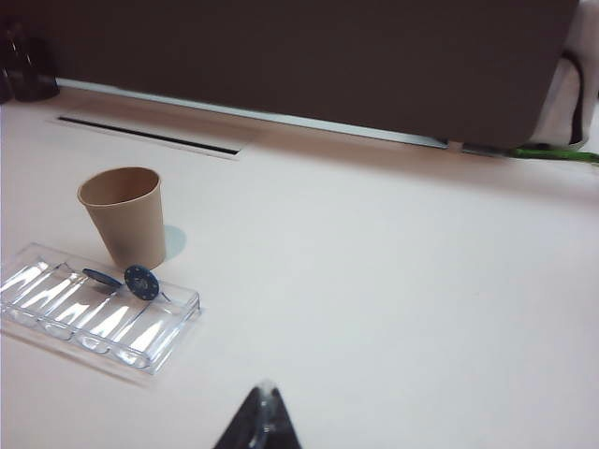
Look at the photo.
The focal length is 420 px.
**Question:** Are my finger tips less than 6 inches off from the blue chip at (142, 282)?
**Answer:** No

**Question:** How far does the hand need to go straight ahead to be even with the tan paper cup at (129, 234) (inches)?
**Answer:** 11.5 inches

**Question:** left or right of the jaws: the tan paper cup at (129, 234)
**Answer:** Left

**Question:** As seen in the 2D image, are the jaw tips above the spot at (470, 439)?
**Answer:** Yes

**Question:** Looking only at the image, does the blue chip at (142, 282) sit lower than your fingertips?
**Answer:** No

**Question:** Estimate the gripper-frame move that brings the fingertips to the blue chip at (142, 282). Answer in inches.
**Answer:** 5.9 inches to the left, 7.0 inches down and 9.8 inches forward

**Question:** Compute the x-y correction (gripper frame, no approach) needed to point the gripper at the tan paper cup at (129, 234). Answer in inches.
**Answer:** 6.8 inches to the left and 6.0 inches down

